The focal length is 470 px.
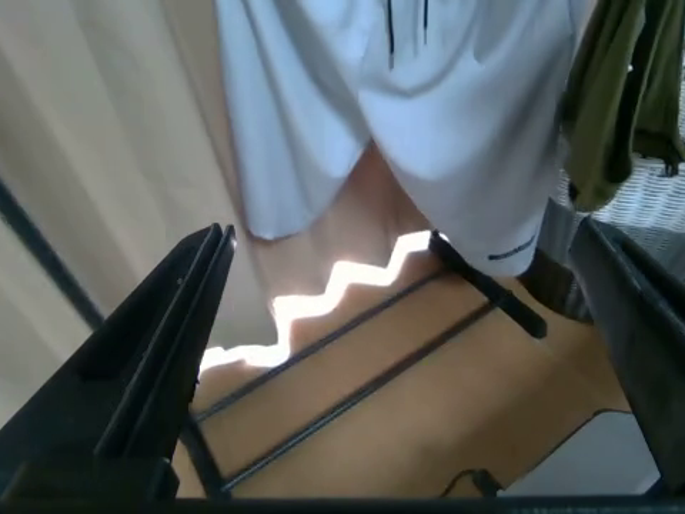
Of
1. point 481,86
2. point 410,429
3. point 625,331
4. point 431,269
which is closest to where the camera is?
point 625,331

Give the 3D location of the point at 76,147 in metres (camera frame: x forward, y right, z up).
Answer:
(0.687, -0.381, 0.157)

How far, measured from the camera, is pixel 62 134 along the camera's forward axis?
0.668m

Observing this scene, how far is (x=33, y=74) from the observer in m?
0.610

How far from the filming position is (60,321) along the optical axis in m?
0.809

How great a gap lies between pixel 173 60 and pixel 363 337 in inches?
28.09

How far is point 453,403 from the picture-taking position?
0.963 m

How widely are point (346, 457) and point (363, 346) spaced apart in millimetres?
255

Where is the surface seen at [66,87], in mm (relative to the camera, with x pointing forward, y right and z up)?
(631, -363, 223)

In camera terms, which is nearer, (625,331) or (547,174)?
(625,331)

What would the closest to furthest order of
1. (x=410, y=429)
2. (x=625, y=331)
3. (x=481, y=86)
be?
(x=625, y=331) → (x=481, y=86) → (x=410, y=429)

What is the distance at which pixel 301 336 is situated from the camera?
1.119 meters

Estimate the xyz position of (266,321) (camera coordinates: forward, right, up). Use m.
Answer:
(1.015, -0.163, -0.138)

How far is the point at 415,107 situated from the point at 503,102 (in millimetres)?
120

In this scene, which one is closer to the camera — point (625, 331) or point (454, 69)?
point (625, 331)

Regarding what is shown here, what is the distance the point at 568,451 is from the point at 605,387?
1.451 ft

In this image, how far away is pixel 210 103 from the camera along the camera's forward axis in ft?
2.413

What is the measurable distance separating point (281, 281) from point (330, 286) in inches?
5.43

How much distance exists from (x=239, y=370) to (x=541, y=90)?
0.836 meters

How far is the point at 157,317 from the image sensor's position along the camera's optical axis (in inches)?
4.46

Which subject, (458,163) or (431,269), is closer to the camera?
(458,163)

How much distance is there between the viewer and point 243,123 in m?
0.756

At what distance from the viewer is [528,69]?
1.870ft
